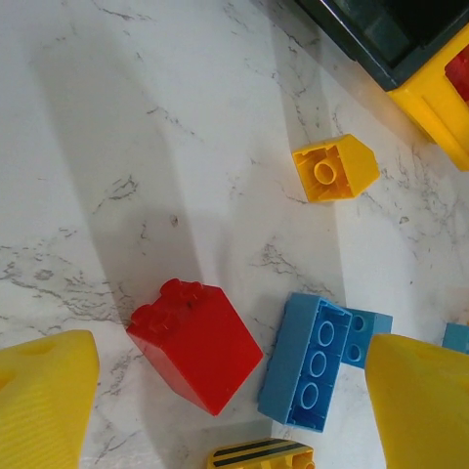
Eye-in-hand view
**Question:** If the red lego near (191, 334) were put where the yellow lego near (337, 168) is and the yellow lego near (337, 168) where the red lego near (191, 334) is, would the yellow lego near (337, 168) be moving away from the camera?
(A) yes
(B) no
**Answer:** B

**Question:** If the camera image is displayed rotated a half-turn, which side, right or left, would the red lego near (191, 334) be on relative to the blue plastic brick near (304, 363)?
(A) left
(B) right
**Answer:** B

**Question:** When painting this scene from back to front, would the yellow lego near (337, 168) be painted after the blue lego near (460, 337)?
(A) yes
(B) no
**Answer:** A

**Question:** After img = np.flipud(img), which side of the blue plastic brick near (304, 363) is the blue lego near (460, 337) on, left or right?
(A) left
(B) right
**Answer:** B

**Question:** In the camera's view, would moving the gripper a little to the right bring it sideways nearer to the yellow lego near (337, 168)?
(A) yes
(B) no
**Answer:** A

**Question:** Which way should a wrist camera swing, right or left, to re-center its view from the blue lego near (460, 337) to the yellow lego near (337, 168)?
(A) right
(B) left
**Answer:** B

